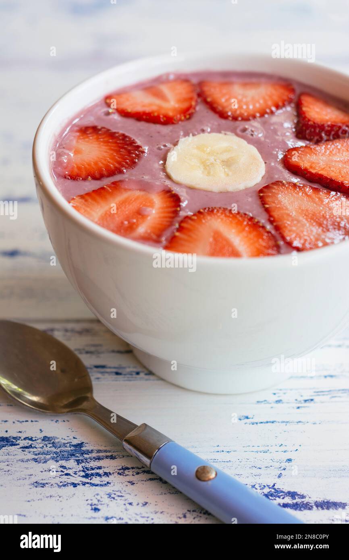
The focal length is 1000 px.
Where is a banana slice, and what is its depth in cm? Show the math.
Position in the image: (215, 163)
Endpoints: (167, 159), (264, 166)
Size in the image = √((264 - 167)² + (166 - 159)²) = 97 px
Actual size ≈ 3.1 cm
Depth = focal length × actual size / size in the image = 1000 × 3.1 / 97 = 32.0 cm
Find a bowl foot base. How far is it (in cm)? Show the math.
Position in the image: (212, 377)
Endpoints: (139, 361), (286, 378)
Size in the image = √((286 - 139)² + (378 - 361)²) = 148 px
Actual size ≈ 4.7 cm
Depth = focal length × actual size / size in the image = 1000 × 4.7 / 148 = 31.8 cm
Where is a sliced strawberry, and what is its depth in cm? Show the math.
Position in the image: (222, 235)
Endpoints: (175, 233), (274, 238)
Size in the image = √((274 - 175)² + (238 - 233)²) = 99 px
Actual size ≈ 2.8 cm
Depth = focal length × actual size / size in the image = 1000 × 2.8 / 99 = 28.3 cm
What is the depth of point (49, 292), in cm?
36.7
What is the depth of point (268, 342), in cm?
28.7
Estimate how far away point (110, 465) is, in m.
0.300
